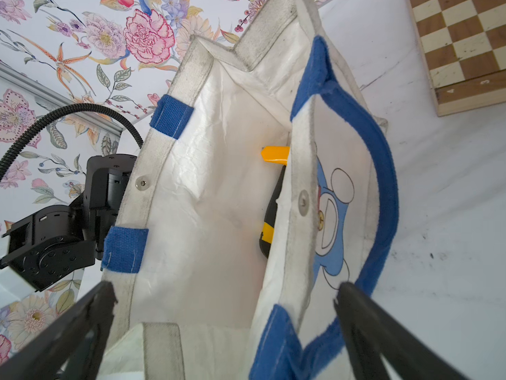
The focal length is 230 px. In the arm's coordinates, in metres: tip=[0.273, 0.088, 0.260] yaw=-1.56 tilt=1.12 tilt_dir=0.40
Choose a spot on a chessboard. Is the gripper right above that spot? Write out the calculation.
Chessboard: pixel (485, 15)
Going straight down, the gripper lands at: (279, 300)
Offset right in the picture ~ 0.206 m
Offset up in the picture ~ 0.263 m
Picture right, in the arm's axes = (cos(yaw), sin(yaw)) = (cos(-1.56), sin(-1.56)) = (0.011, -1.000)
Picture up, in the arm's axes = (-sin(yaw), cos(yaw)) = (1.000, 0.011)
Move = offset right * picture right + offset up * picture up = 0.206 * (0.011, -1.000) + 0.263 * (1.000, 0.011) = (0.265, -0.203) m
Target = tip + move = (0.273, 0.088) + (0.265, -0.203) = (0.538, -0.115) m
Length of the move = sqrt(0.265**2 + (-0.203)**2) = 0.334 m
Lined up (within 0.02 m)? 0.334 >= 0.02, so no
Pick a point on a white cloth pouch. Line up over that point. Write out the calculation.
White cloth pouch: pixel (173, 250)
Going straight down, the gripper lands at: (279, 300)
Offset right in the picture ~ -0.133 m
Offset up in the picture ~ 0.044 m
Picture right, in the arm's axes = (cos(yaw), sin(yaw)) = (cos(-1.56), sin(-1.56)) = (0.011, -1.000)
Picture up, in the arm's axes = (-sin(yaw), cos(yaw)) = (1.000, 0.011)
Move = offset right * picture right + offset up * picture up = -0.133 * (0.011, -1.000) + 0.044 * (1.000, 0.011) = (0.043, 0.133) m
Target = tip + move = (0.273, 0.088) + (0.043, 0.133) = (0.316, 0.221) m
Length of the move = sqrt(0.043**2 + 0.133**2) = 0.140 m
Lined up before the move (within 0.02 m)? 0.140 >= 0.02, so no
